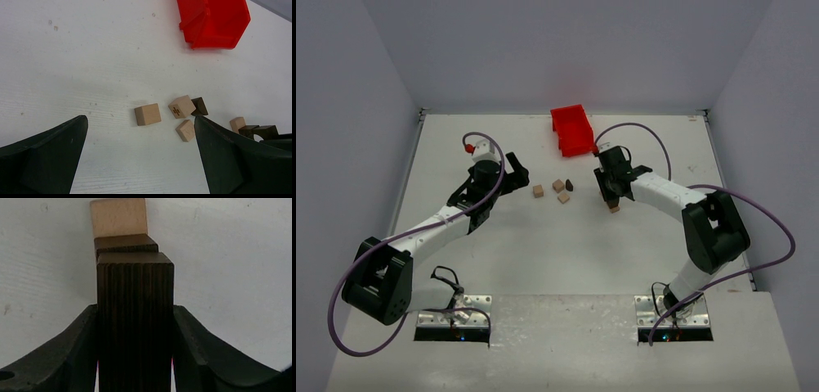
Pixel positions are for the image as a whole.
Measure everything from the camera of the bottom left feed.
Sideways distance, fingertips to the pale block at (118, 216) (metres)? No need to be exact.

Left 0.01 metres

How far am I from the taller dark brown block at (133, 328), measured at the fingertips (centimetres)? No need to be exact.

2 centimetres

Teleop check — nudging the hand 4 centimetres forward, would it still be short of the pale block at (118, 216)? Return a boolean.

True

